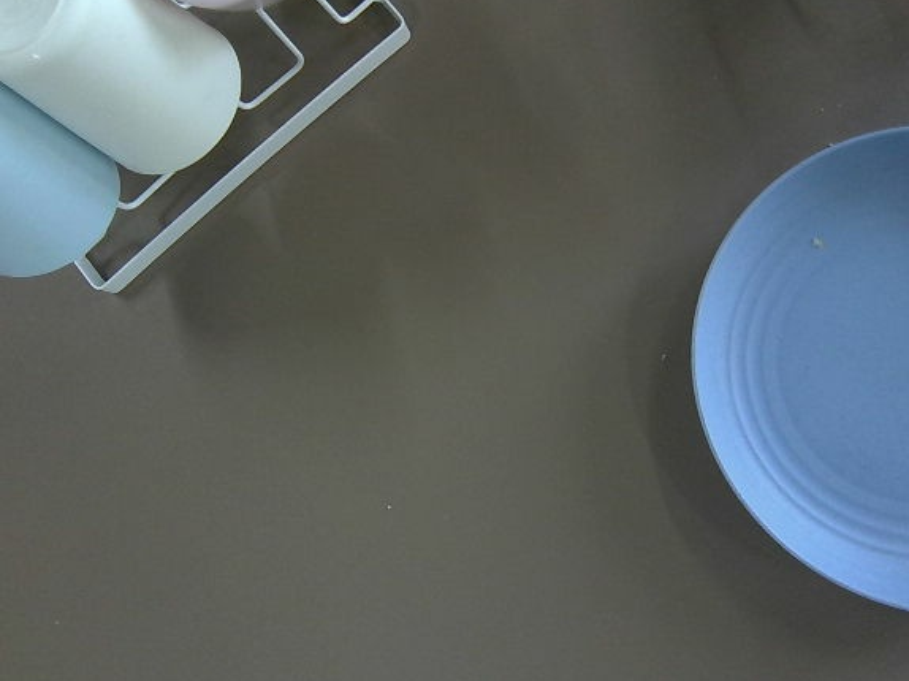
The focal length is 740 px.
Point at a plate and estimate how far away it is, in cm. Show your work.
Position in the image: (852, 327)
Opposite edges: (852, 140), (852, 589)
Apparent size = 589 - 140 = 449 px
Physical size ≈ 20.9 cm
Depth = focal length × physical size / apparent size = 740 × 20.9 / 449 = 34.4 cm
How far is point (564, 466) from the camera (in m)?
0.378
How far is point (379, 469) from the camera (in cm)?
38.9
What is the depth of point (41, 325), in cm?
42.4
